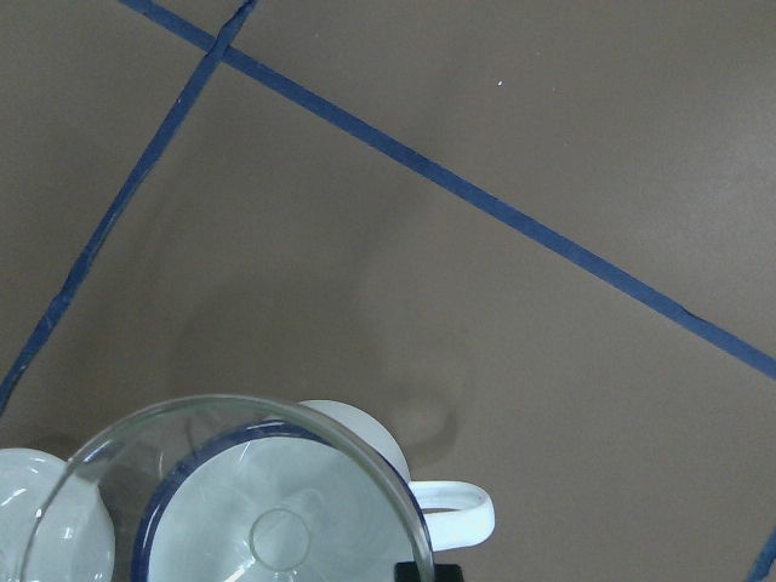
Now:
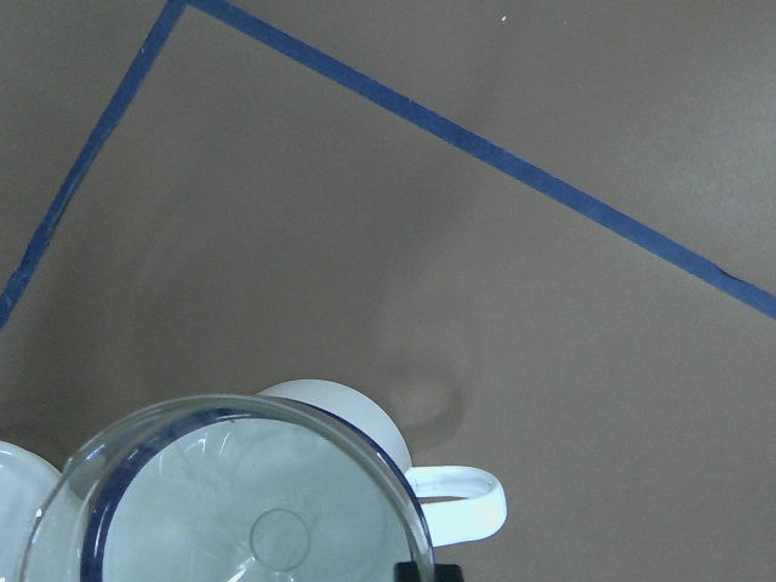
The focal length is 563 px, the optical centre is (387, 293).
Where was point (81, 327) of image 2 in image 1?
[115, 348]
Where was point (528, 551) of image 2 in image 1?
[512, 557]
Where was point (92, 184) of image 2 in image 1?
[129, 219]
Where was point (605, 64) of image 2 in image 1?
[587, 127]
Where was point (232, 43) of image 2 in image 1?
[259, 97]
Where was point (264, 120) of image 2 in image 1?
[286, 167]
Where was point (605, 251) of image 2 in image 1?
[585, 291]
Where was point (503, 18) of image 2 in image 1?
[500, 83]
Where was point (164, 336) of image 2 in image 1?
[190, 357]
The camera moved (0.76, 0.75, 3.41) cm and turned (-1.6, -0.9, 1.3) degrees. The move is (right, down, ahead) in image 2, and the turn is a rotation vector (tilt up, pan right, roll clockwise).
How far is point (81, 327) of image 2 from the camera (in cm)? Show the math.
Match in image 1: (115, 348)
Lens distortion: small
Without the rotation = (115, 348) rotated by (1.6, 0.9, -1.3) degrees = (128, 338)
Disparity in x = 128 - 81 = 47 px
Pixels from centre = 128 - 387 = -259 px
Depth = (focal length * move right - pixels from centre * move ahead) / disparity = (563 * 0.76 - (-259) * 3.41) / 47 = (427.88 - (-883.19)) / 47 = 1311.07 / 47 = 27.9 cm
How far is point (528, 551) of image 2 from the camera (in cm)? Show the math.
Match in image 1: (512, 557)
Lens distortion: small
Without the rotation = (512, 557) rotated by (1.6, 0.9, -1.3) degrees = (525, 536)
Disparity in y = 536 - 551 = -15 px
Pixels from centre = 536 - 293 = 243 px
Depth = (focal length * move down - pixels from centre * move ahead) / disparity = (563 * 0.75 - 243 * 3.41) / (-15) = (422.25 - 828.63) / (-15) = -406.38 / (-15) = 27.1 cm
